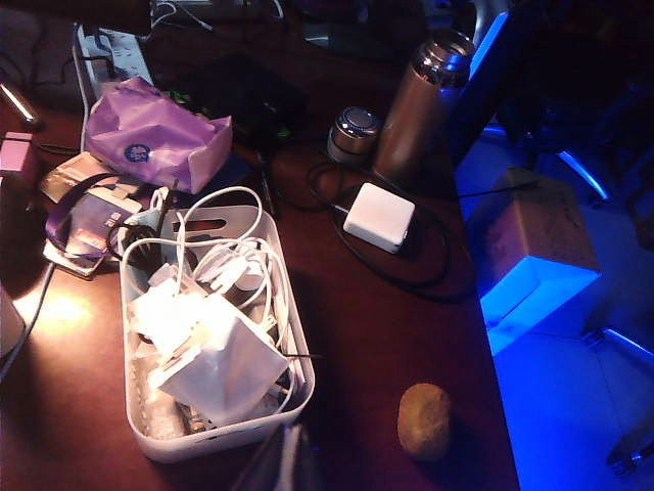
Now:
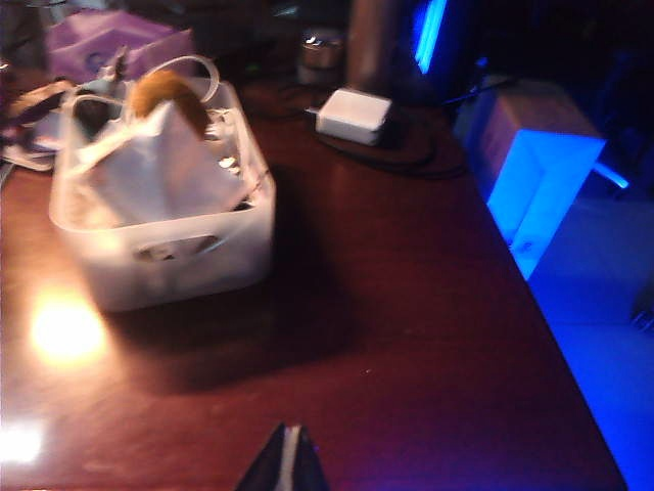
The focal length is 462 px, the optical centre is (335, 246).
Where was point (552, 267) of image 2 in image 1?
hidden
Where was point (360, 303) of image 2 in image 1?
[370, 457]
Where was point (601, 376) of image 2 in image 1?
[544, 384]
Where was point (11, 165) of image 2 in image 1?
[52, 263]
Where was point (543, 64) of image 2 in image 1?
[557, 68]
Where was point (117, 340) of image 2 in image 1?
out of view
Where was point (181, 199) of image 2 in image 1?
[236, 393]
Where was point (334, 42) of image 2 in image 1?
[369, 131]
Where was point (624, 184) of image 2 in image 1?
[605, 191]
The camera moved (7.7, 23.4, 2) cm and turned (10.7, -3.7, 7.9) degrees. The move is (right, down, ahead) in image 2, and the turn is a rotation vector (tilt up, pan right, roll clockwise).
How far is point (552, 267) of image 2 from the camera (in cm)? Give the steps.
Match in image 1: hidden, so can't triangulate
Depth ≈ 163.7 cm
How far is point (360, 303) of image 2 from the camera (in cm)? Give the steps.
Match in image 1: (370, 457)
Lens distortion: small
With the camera's turn undone = (370, 457) rotated by (-10.7, 3.7, -7.9) degrees = (445, 565)
Shift in y = 565 − 303 = 262 px
Pixels from centre = 565 − 246 = 319 px
Depth = (focal length × move down − pixels from centre × move ahead) ÷ shift = (462 × 23.4 − 319 × 2) ÷ 262 = (10810.8 − 638) ÷ 262 = 10172.8 ÷ 262 = 38.8 cm
